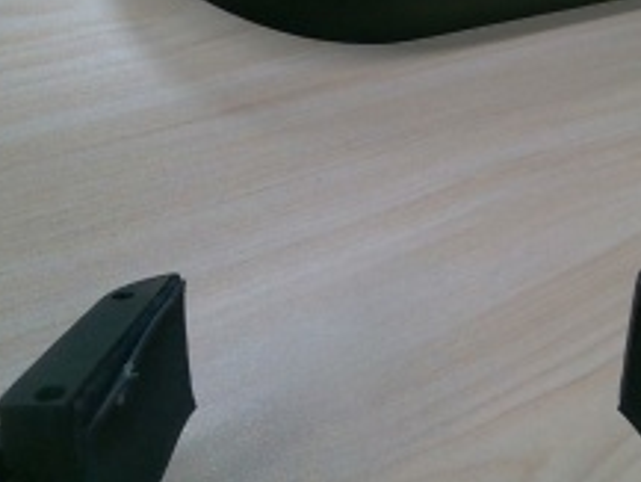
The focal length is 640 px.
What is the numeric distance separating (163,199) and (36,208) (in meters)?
0.03

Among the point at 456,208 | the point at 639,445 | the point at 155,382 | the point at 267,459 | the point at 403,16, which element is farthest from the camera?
the point at 403,16

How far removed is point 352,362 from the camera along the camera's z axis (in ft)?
0.50

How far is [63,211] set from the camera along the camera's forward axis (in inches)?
6.12

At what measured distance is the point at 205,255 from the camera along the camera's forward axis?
158mm

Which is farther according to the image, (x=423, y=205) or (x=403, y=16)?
(x=403, y=16)

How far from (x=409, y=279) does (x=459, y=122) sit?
6.4 centimetres

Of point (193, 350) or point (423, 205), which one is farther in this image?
point (423, 205)

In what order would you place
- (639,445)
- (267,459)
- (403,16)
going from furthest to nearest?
(403,16) → (639,445) → (267,459)

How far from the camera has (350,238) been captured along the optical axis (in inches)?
6.76

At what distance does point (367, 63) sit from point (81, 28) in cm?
8.6

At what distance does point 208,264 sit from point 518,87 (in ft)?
0.43

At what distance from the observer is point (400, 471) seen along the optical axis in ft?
0.46

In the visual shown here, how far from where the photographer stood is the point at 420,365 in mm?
157

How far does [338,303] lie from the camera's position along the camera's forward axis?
6.31 inches

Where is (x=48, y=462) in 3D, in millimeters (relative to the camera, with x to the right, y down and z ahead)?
(-28, 23, 65)

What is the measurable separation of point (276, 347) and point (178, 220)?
0.04 m

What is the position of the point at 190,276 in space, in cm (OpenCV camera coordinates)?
(-3.1, 0.9, 15.5)

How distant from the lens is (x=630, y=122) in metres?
0.23

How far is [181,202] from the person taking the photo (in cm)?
16.5

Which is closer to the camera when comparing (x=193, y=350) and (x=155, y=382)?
(x=155, y=382)

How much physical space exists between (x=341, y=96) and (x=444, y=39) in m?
0.05

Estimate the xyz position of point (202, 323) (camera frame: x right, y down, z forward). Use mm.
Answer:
(-27, 19, 149)
